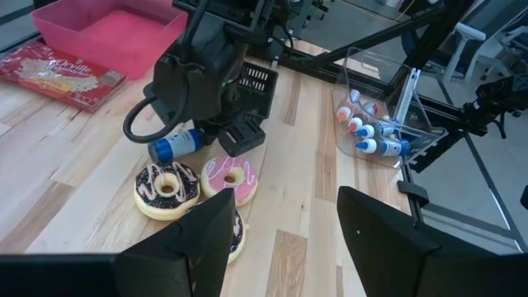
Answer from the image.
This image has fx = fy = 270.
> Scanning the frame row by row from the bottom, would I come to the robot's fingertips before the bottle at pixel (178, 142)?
yes
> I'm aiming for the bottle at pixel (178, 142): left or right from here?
left
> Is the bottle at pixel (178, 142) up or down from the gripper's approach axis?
down
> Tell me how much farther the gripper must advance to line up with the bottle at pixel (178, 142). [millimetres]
about 277mm
